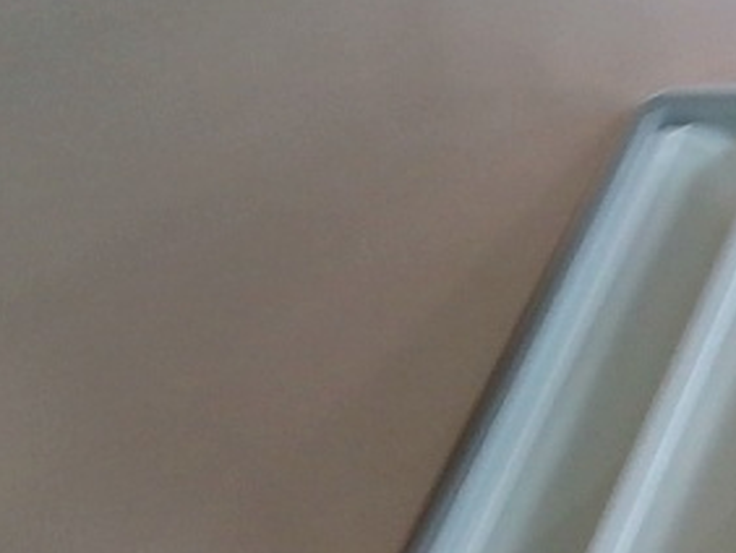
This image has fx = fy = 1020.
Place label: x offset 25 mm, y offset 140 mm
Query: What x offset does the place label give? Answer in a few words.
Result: 25 mm
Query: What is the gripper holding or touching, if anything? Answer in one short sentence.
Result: No gripper is in view, and nothing is seen being held.
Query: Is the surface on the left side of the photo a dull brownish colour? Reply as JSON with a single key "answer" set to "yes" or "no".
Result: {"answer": "yes"}
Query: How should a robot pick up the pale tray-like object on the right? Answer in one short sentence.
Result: Grip it gently by its edge and keep it level while lifting.
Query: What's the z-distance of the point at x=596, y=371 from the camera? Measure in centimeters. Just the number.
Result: 40.5
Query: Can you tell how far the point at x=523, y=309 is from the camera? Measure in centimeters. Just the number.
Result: 42.6
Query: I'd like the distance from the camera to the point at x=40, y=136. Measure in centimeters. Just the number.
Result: 29.1
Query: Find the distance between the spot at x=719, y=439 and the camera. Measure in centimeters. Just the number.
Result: 35.9
